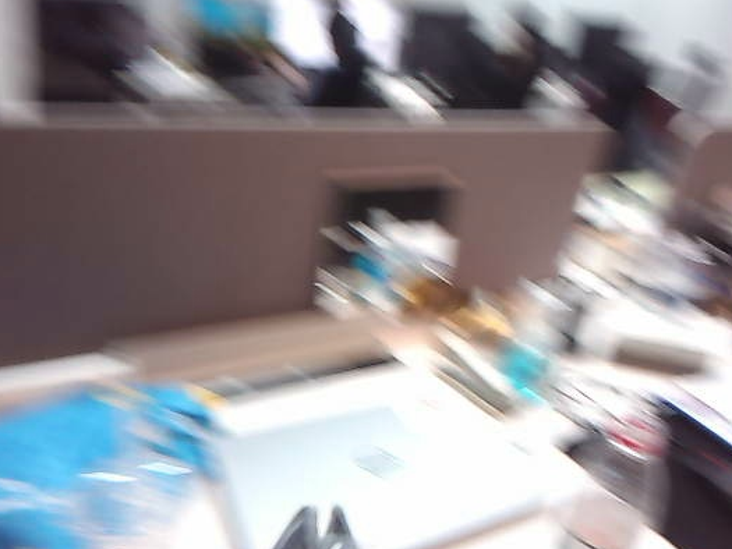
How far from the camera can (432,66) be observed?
144.87 inches

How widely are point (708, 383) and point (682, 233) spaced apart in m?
0.453

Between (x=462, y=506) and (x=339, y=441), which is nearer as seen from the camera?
(x=462, y=506)

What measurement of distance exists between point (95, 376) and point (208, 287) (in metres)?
0.181

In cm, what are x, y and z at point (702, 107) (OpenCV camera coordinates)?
(179.4, -89.0, 335.7)

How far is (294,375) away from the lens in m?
0.886

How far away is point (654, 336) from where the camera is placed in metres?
1.010

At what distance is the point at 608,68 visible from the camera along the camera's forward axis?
3522mm

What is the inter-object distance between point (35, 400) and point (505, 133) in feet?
2.489

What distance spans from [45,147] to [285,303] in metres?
0.379

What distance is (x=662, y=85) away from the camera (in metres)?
3.508

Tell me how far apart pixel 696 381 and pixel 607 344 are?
14.0 centimetres

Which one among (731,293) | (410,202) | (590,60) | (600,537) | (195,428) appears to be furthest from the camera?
(590,60)

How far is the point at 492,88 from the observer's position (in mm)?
3361

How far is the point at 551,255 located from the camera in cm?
119.0

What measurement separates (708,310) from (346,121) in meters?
0.796

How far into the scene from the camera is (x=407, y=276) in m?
1.043

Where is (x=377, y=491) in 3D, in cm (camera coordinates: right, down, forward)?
(1.2, 22.3, 64.9)

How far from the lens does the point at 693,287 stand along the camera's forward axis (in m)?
1.149

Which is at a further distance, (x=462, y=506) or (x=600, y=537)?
(x=462, y=506)

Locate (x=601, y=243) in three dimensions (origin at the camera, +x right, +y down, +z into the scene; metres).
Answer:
(0.523, -0.070, 1.395)

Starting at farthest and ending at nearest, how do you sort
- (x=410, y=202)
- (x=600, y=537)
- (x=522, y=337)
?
(x=410, y=202)
(x=522, y=337)
(x=600, y=537)

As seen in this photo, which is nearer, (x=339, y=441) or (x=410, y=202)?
(x=339, y=441)
